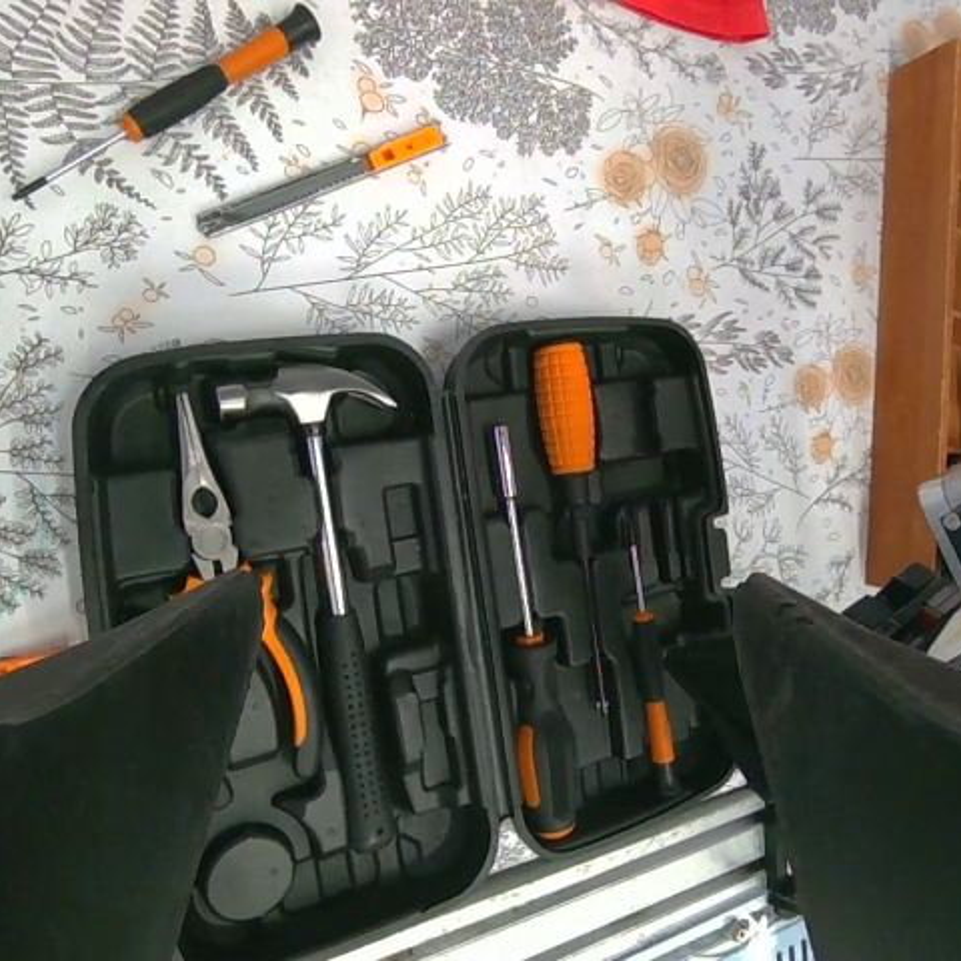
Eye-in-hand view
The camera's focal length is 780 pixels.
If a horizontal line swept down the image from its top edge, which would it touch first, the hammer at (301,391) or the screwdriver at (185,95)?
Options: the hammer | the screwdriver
the screwdriver
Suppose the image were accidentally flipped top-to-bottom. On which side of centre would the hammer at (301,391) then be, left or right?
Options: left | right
left
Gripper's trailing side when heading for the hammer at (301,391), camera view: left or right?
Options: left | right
right
